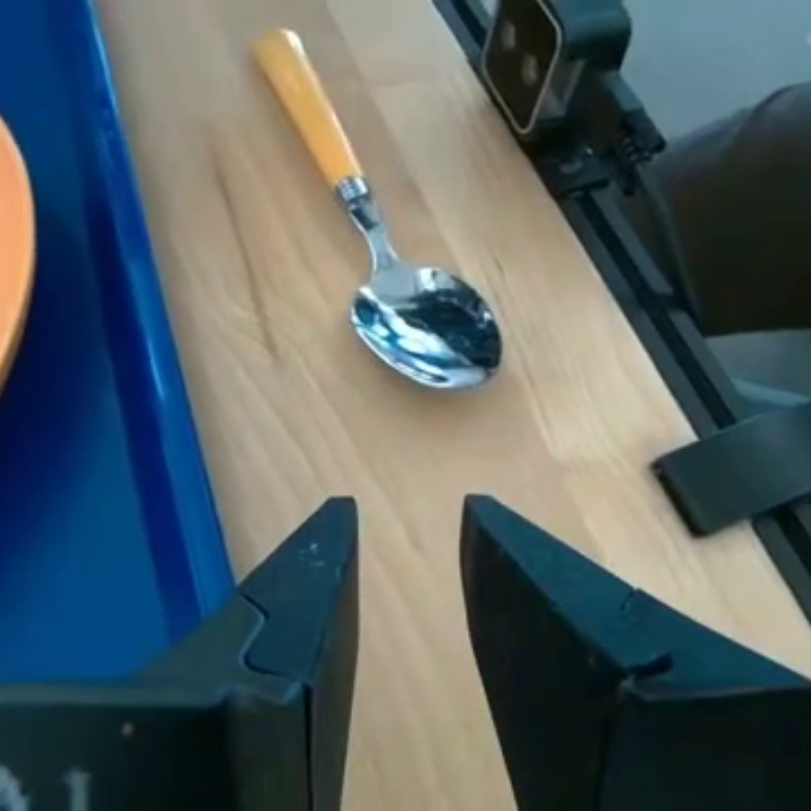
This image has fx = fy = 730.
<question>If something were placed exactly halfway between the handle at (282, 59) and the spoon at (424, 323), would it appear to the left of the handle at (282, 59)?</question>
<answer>no</answer>
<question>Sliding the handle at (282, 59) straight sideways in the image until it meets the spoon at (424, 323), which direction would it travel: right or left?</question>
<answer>right</answer>
